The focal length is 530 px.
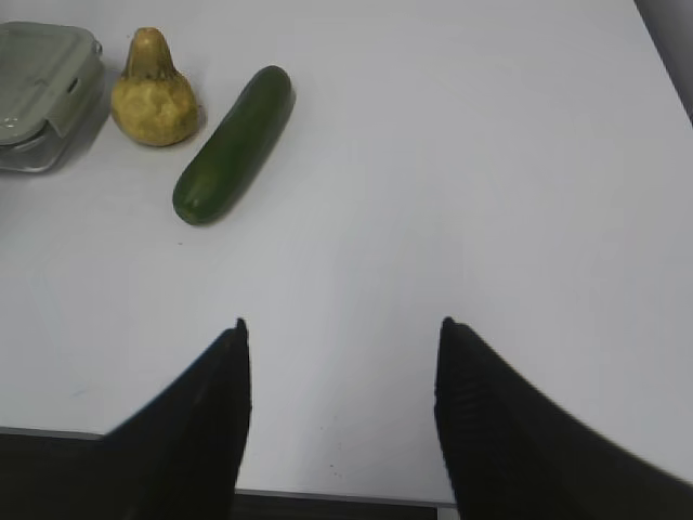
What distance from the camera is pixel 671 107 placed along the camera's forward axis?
1.612 feet

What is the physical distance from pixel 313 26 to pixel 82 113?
24.9 cm

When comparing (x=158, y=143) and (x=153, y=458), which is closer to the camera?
(x=153, y=458)

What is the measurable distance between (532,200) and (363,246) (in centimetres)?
14.2

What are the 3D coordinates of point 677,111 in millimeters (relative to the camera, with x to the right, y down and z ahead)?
(299, -118, 489)

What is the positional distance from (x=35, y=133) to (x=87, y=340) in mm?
163

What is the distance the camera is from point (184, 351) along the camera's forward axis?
35.0cm

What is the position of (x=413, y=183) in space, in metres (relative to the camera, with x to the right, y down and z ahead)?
(0.053, -0.047, 0.437)

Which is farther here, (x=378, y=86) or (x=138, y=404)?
(x=378, y=86)

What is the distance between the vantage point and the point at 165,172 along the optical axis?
1.451ft

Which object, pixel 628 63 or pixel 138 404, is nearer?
pixel 138 404

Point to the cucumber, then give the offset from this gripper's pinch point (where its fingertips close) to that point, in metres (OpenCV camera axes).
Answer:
[233,144], offset (-0.088, -0.099, 0.289)

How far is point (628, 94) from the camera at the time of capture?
50.1 cm

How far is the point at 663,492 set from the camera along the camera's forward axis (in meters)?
0.06

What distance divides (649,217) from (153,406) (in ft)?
1.40

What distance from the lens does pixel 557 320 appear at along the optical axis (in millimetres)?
364

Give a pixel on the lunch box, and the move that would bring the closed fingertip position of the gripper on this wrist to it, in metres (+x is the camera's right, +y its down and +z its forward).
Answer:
[41, 92], offset (-0.233, -0.138, 0.288)

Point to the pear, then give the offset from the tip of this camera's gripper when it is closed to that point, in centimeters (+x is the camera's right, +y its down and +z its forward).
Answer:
[154,92], offset (-15.0, -14.0, 29.4)

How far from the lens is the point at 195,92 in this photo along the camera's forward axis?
19.74 inches

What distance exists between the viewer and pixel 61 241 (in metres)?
0.40
